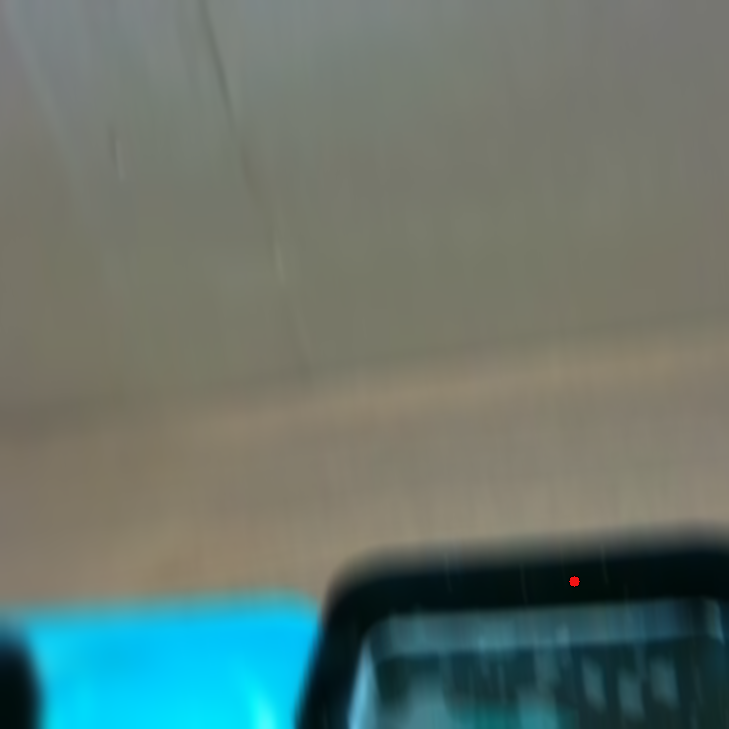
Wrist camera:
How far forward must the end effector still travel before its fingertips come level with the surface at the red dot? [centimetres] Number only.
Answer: 19.4
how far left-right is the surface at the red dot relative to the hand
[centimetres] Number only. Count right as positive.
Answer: +8.4
